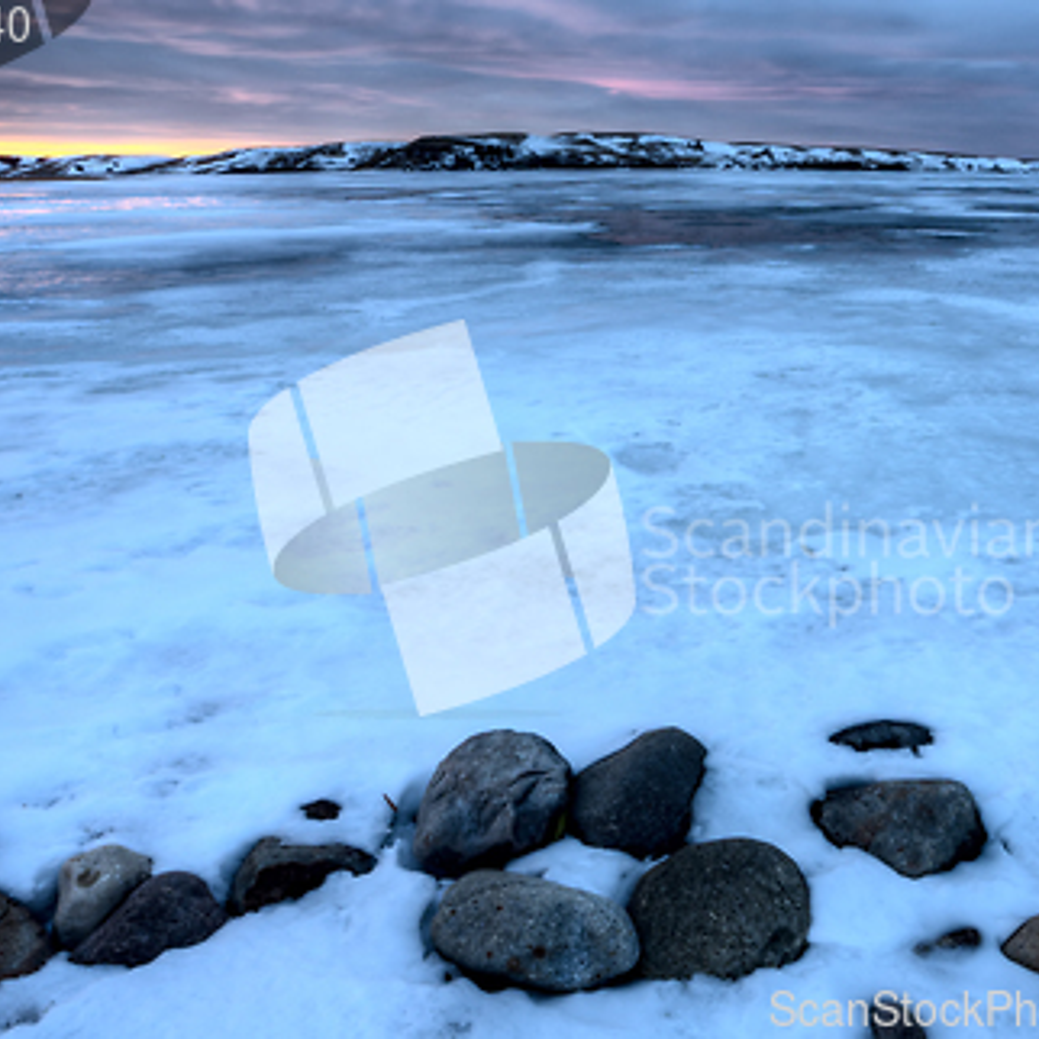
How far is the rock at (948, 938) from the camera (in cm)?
224.0
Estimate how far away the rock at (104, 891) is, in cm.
229.1
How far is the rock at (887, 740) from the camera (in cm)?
296.6
